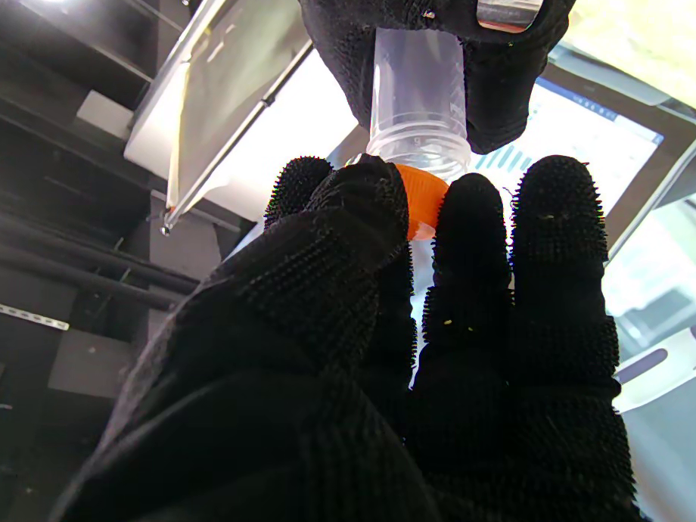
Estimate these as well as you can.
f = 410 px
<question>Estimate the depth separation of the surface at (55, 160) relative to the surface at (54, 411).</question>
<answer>Just about 1.12 m.</answer>
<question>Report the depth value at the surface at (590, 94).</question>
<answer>Roughly 0.72 m from the viewpoint.</answer>
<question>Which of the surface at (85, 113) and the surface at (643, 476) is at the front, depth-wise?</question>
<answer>Closer: the surface at (643, 476)</answer>
